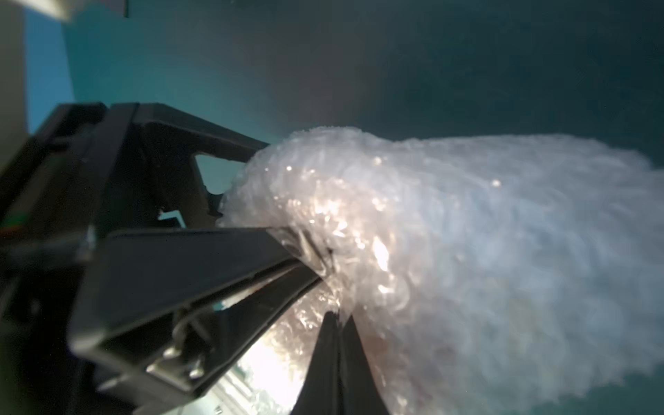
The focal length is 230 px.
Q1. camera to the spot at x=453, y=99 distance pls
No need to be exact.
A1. Roughly 12 centimetres from the viewpoint.

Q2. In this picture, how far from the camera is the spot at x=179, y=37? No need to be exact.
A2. Somewhere near 22 centimetres.

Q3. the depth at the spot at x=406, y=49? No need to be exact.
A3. The spot at x=406, y=49 sits about 13 centimetres away.

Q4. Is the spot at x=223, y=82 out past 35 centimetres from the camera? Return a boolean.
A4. False

